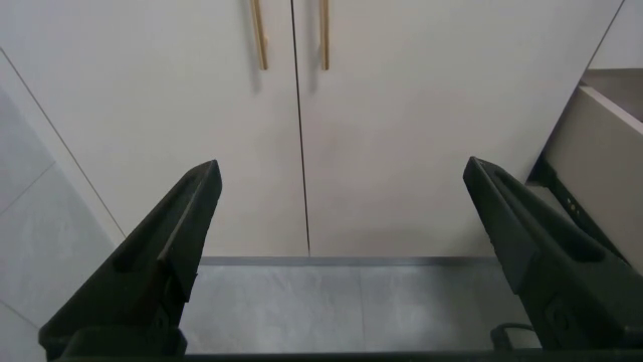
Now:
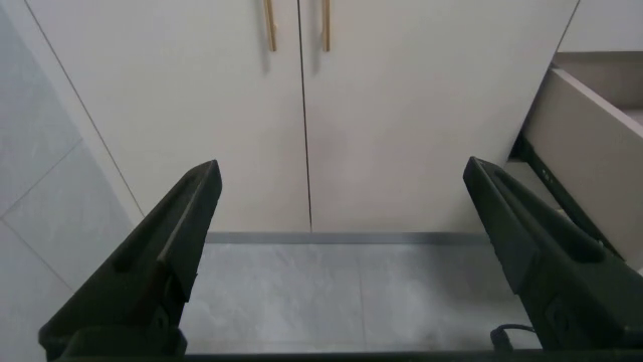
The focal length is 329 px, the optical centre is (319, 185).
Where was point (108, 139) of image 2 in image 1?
[83, 162]
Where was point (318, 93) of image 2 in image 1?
[317, 113]
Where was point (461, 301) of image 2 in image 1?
[471, 330]
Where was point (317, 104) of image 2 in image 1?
[315, 124]
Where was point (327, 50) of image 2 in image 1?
[325, 68]
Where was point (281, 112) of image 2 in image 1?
[275, 133]
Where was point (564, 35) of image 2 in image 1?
[599, 47]
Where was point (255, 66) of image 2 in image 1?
[245, 85]
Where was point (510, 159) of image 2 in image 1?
[530, 182]
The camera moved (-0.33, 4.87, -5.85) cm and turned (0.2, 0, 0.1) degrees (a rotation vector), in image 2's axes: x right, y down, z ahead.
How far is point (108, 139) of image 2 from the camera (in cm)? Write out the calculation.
Same point in image 1: (83, 162)
Lens distortion: small
Without the rotation = (83, 162) rotated by (-0.2, 0, -0.1) degrees = (83, 164)
Shift in x = 83 - 108 = -25 px
Pixels from centre = 83 - 319 = -236 px
Depth = (focal length * move right - pixels from centre * move ahead) / shift = (329 * (-0.33) - (-236) * (-5.85)) / (-25) = (-108.57 - 1380.6) / (-25) = -1489.17 / (-25) = 59.6 cm
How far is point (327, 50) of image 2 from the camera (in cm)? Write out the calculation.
Same point in image 1: (325, 68)
Lens distortion: small
Without the rotation = (325, 68) rotated by (-0.2, 0, -0.1) degrees = (325, 69)
Shift in y = 69 - 50 = 19 px
Pixels from centre = 69 - 185 = -116 px
Depth = (focal length * move down - pixels from centre * move ahead) / shift = (329 * 4.87 - (-116) * (-5.85)) / 19 = (1602.23 - 678.6) / 19 = 923.63 / 19 = 48.6 cm
